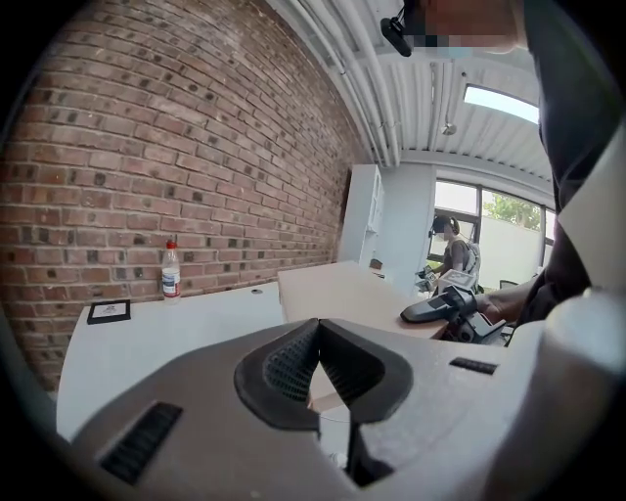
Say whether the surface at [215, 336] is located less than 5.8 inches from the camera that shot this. no
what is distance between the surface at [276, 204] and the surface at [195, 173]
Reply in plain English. Between the surface at [276, 204] and the surface at [195, 173], the distance is 17.7 inches.
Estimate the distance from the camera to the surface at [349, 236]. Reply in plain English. The z-distance from the camera to the surface at [349, 236] is 58.7 inches.
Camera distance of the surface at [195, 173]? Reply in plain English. The surface at [195, 173] has a depth from the camera of 17.0 inches.
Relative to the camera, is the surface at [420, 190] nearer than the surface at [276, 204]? no
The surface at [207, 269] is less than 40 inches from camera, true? yes
